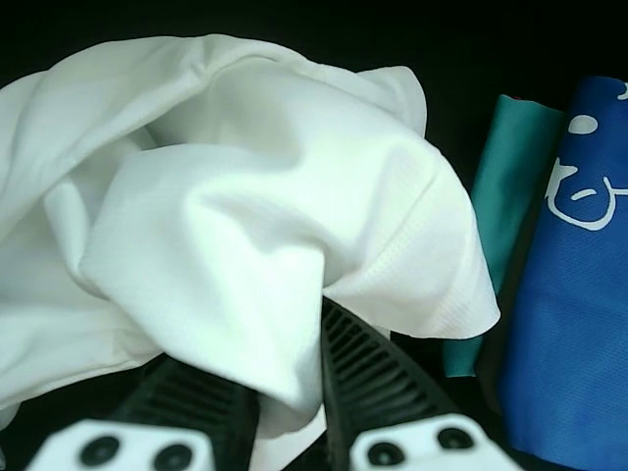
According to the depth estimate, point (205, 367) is 9.9 cm from the camera.
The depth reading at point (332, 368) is 10.0 cm.
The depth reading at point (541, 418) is 17.1 cm.
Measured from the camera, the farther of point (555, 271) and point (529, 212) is point (529, 212).
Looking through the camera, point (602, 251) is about 18.2 cm away.
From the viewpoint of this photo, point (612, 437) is 17.1 cm away.
